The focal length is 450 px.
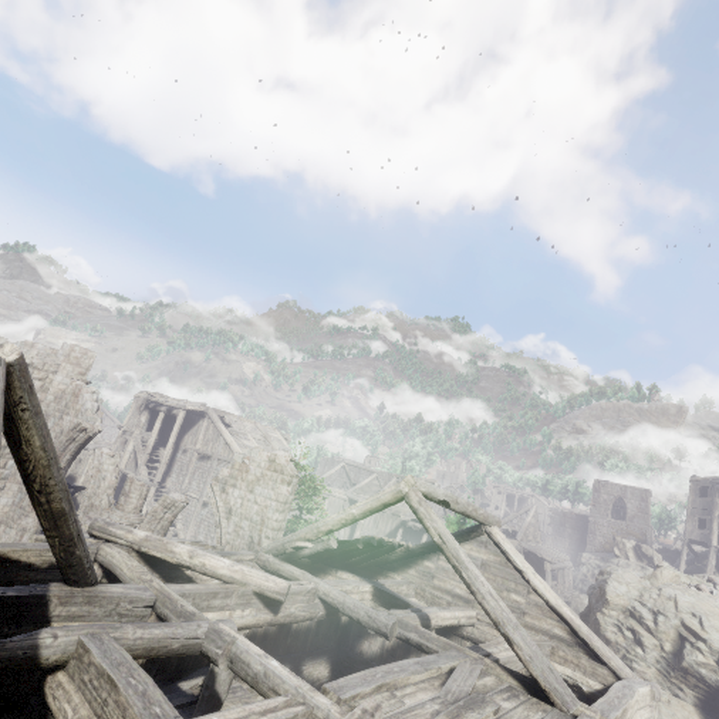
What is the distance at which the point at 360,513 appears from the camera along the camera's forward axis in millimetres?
12101

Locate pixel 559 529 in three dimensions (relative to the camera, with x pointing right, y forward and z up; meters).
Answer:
(25.66, 59.09, -21.99)

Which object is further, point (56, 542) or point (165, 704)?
point (56, 542)

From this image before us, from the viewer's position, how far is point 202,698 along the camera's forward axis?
9.57 meters

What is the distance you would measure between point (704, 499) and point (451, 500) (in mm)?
41324

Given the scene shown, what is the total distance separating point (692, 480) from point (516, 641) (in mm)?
44433

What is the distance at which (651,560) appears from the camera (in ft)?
130

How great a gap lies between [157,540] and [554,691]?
8.58 metres

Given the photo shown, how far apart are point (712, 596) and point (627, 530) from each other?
38.9 metres

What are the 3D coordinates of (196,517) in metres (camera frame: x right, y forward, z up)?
(-10.89, 30.68, -10.67)

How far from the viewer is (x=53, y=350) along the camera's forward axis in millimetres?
26661

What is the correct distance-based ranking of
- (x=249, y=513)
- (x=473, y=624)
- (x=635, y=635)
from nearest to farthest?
(x=473, y=624) → (x=249, y=513) → (x=635, y=635)

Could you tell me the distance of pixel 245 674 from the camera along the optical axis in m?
6.71

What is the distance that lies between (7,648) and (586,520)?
63827 millimetres

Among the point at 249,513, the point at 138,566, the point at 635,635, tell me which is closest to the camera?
the point at 138,566

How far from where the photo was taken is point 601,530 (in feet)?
181

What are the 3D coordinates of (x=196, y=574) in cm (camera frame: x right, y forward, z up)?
(-417, 1179, -554)

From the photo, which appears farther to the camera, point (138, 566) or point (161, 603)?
point (138, 566)

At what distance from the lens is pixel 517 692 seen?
854 cm

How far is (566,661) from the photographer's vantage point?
1212cm

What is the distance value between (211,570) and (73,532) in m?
4.03

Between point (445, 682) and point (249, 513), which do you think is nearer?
point (445, 682)

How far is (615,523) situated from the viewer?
5450cm
